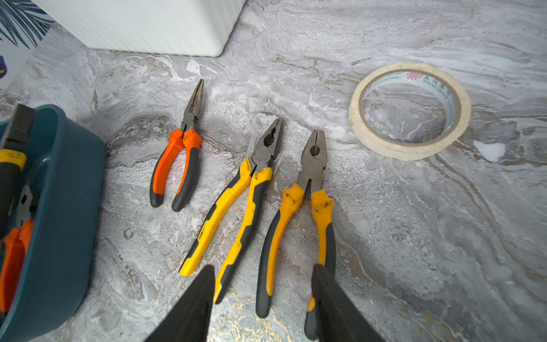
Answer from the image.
If air were blown at the tape roll from the outside inward toward the photo's middle, which way would the tape roll be pushed, right or left?
Answer:
left
After a 90-degree counterclockwise rotation of the image, is the tape roll positioned above or below the yellow pliers at x=255, y=172?
Answer:
above
Rotate this image 180 degrees: would the yellow pliers at x=255, y=172 then appear higher than the tape roll?
Answer:
yes
